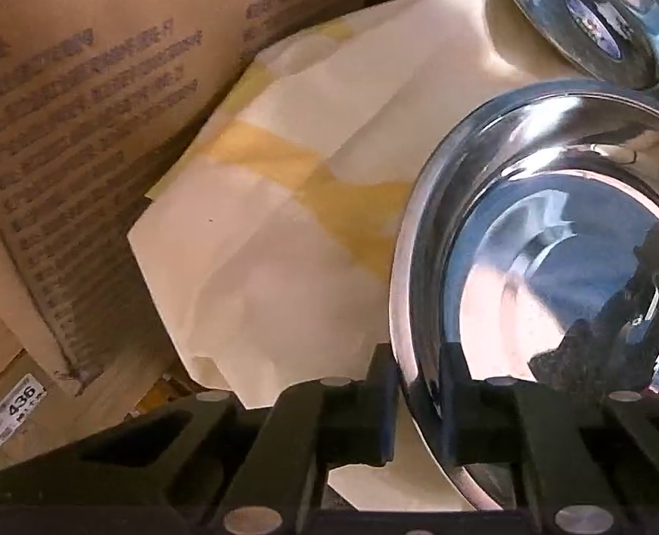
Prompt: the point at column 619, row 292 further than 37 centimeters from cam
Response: no

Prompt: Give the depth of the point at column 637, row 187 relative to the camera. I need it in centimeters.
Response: 17.7 centimeters

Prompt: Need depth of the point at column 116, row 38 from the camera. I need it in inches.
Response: 5.7 inches

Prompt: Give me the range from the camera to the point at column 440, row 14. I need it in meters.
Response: 0.232 meters

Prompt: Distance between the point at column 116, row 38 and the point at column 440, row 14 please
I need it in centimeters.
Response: 14.9 centimeters

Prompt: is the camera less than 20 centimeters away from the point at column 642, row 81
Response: no

